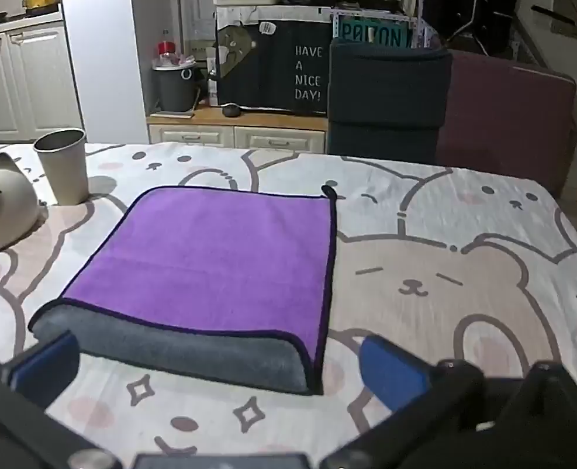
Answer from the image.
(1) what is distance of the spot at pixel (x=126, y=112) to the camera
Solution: About 89.9 inches
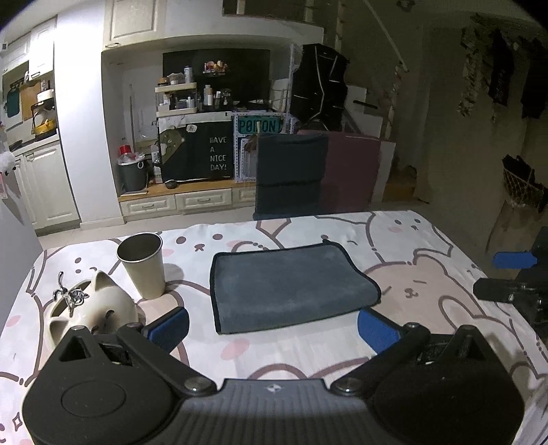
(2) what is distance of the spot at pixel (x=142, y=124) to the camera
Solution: About 76.3 inches
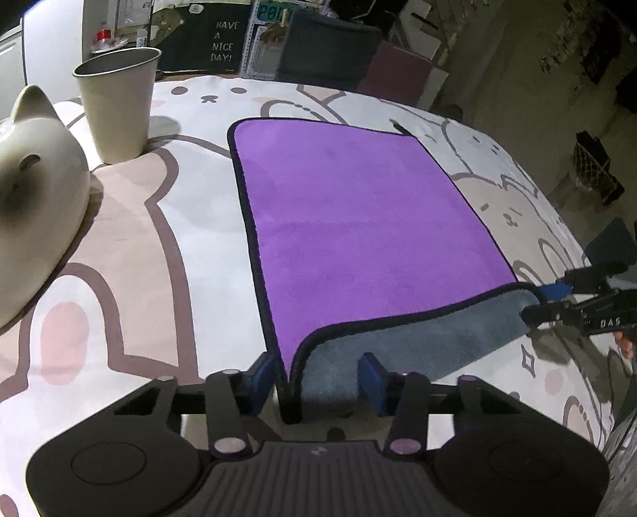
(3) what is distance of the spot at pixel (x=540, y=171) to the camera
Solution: About 73.3 inches
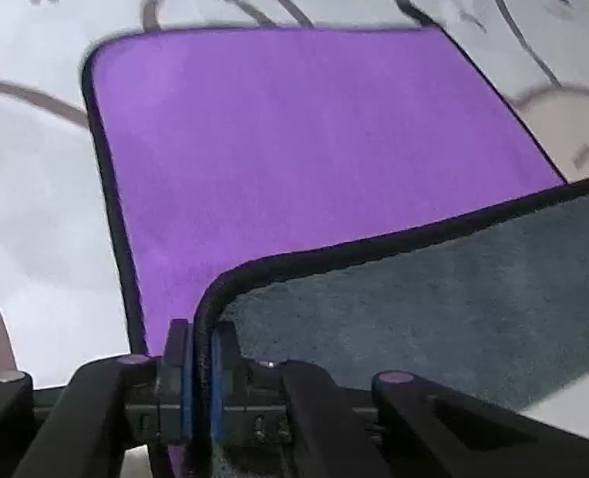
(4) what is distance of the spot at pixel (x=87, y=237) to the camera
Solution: About 9.8 inches
